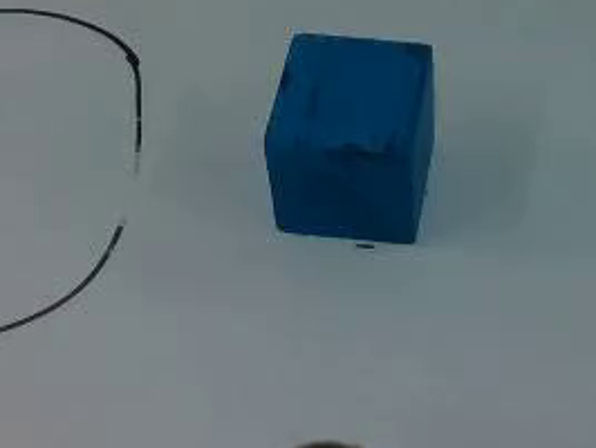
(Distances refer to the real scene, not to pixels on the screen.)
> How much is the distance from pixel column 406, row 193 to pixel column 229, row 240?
2.7 inches
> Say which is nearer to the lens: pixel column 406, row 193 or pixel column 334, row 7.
pixel column 406, row 193
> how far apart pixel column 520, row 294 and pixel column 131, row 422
5.1 inches
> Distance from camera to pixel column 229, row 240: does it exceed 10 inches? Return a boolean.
true
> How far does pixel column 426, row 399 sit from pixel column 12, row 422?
5.1 inches
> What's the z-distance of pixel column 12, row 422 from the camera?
17.3 inches
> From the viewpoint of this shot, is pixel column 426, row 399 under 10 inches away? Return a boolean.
false
